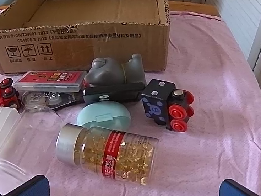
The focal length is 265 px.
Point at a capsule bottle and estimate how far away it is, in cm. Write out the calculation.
Pixel: (109, 150)
Endpoints: (56, 143), (153, 162)
Span in pixels = √((153 − 56)² + (162 − 143)²) = 99 px
Real span ≈ 9.1 cm
Depth = focal length × real span ÷ span in pixels = 265 × 9.1 ÷ 99 = 24.4 cm
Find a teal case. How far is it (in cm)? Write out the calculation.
Pixel: (103, 116)
Endpoints: (79, 112), (130, 117)
Span in pixels = √((130 − 79)² + (117 − 112)²) = 51 px
Real span ≈ 5.7 cm
Depth = focal length × real span ÷ span in pixels = 265 × 5.7 ÷ 51 = 29.6 cm
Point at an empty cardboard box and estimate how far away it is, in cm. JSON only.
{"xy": [80, 41], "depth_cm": 32.1}
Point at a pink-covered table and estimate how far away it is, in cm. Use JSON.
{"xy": [215, 95], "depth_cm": 33.6}
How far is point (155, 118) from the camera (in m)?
0.292
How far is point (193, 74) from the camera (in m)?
0.363
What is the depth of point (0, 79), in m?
0.358
